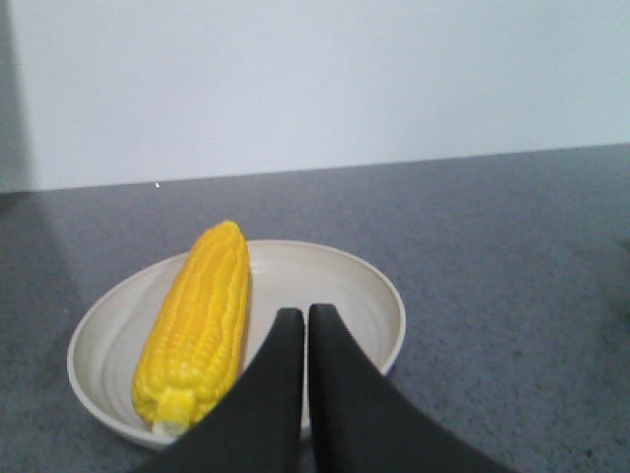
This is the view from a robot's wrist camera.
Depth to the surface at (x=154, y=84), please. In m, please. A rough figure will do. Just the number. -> 0.60
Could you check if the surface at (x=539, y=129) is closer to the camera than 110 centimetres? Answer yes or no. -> Yes
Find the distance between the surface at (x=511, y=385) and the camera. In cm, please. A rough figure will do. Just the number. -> 26
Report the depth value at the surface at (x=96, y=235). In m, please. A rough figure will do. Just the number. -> 0.48
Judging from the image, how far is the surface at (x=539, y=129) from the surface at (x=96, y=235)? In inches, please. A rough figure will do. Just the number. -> 23
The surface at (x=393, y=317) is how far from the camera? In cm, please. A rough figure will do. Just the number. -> 29
